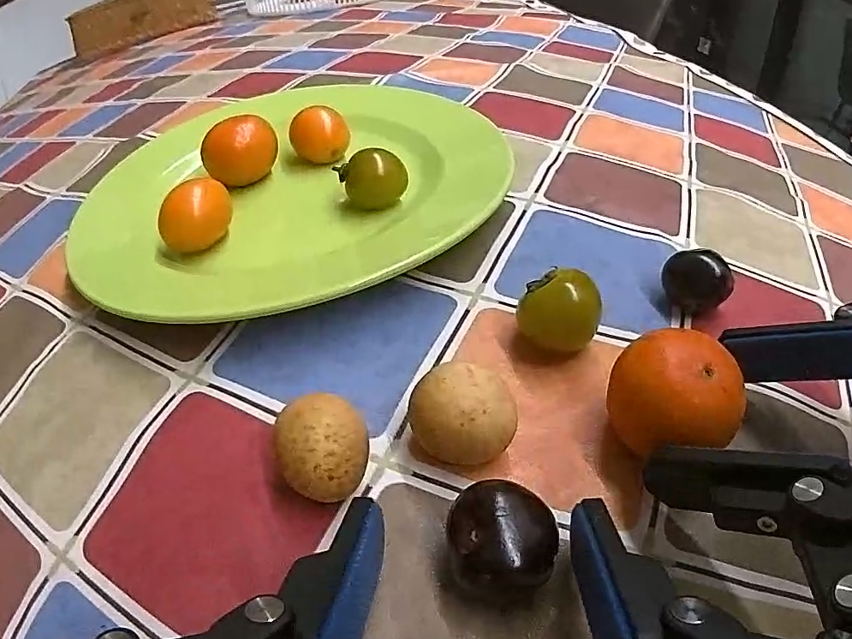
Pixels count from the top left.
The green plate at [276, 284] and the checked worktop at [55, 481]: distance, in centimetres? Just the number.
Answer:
10.4
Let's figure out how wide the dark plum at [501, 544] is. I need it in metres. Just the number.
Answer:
0.026
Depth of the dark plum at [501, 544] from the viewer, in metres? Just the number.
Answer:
0.112
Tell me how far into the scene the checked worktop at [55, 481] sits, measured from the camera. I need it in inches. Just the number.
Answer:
5.1
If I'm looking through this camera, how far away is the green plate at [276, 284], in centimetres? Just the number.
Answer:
16.8
